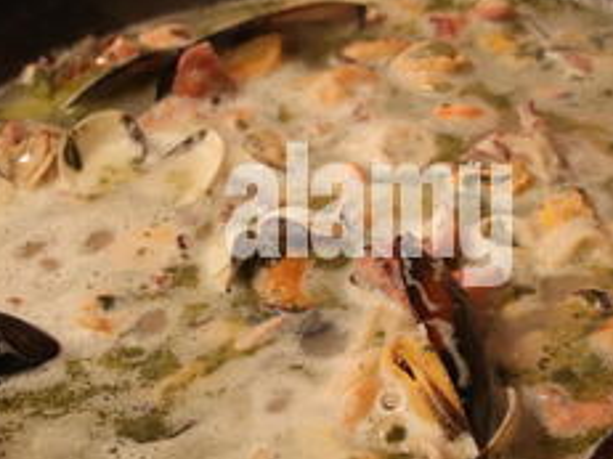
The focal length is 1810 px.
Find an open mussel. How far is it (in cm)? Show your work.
Position in the image: (221, 49)
Opposite edges: (67, 102), (364, 6)
Size in the image = sqrt((364 - 67)^2 + (102 - 6)^2) = 312 px
Actual size: about 9.9 cm
Depth = focal length * actual size / size in the image = 1810 * 9.9 / 312 = 57.4 cm
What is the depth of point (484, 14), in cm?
58.6
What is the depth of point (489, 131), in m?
0.542
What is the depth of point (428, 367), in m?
0.456
